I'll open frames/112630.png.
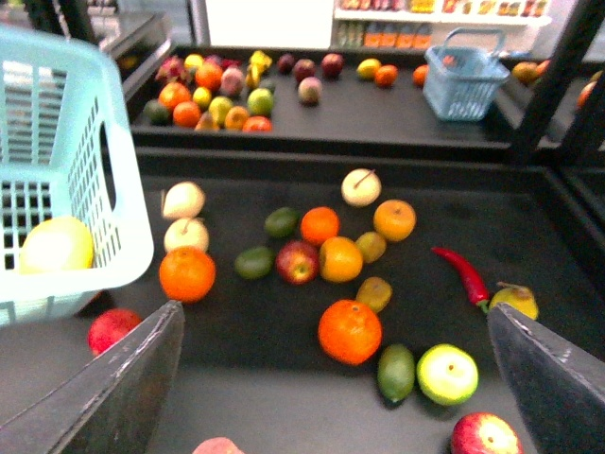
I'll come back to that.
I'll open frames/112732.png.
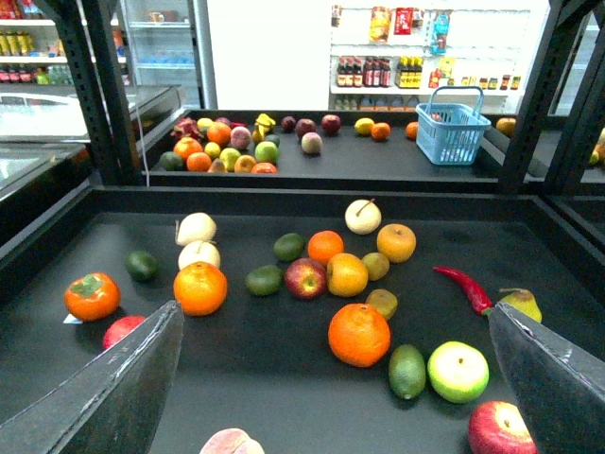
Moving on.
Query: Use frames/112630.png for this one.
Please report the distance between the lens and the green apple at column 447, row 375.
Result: Around 51.9 cm.
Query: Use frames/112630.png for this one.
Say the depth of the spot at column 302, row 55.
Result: It's roughly 146.7 cm from the lens.
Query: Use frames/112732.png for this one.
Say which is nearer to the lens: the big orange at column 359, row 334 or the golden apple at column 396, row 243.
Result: Looks like the big orange.
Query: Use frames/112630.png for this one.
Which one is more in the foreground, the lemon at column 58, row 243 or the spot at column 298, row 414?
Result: the lemon at column 58, row 243
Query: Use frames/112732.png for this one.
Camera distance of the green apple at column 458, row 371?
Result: Depth: 52.2 cm.
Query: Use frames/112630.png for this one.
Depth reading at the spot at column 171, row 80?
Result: It's roughly 120.1 cm from the lens.
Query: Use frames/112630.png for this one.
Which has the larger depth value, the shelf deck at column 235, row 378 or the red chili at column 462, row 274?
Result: The farther one is the red chili.
